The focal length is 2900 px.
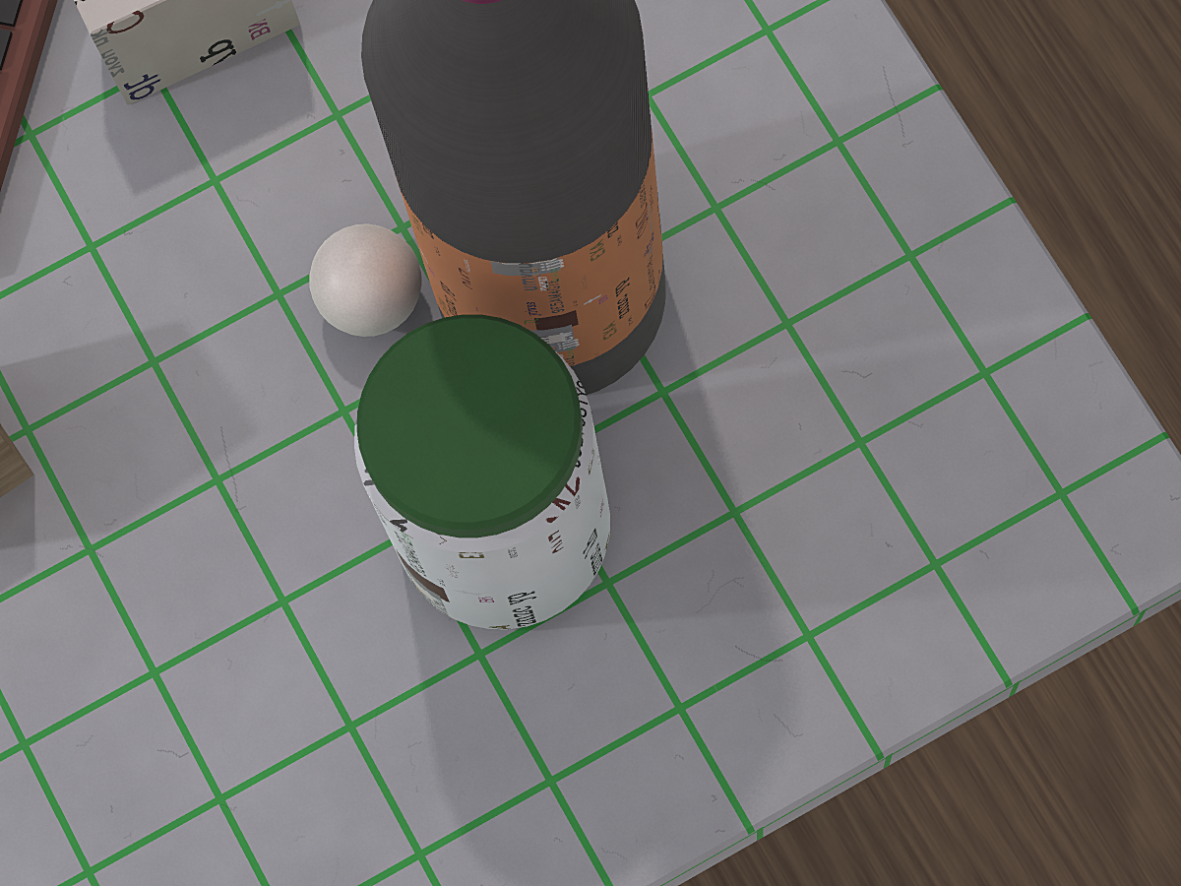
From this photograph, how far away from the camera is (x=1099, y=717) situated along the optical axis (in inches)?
78.32

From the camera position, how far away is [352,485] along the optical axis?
1106 millimetres

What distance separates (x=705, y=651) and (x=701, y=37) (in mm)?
248

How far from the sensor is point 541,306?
3.296ft

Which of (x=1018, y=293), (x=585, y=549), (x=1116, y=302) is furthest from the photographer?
(x=1116, y=302)

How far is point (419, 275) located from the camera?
1.10 meters

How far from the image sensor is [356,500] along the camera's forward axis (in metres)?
1.10

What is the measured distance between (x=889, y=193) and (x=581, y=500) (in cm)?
21.9

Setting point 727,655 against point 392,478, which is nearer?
point 392,478

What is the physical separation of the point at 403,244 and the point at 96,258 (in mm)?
129

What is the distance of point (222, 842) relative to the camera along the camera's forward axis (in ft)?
3.51

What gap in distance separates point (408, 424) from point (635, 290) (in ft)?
0.40

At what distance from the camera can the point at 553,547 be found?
1.00m

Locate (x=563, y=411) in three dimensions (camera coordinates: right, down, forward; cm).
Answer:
(-0.9, -1.1, 95.9)

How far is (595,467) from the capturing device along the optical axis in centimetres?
99.7

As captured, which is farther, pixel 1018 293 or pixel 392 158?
pixel 1018 293

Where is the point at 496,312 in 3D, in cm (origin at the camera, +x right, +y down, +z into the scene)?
(-3.3, -4.6, 101.6)
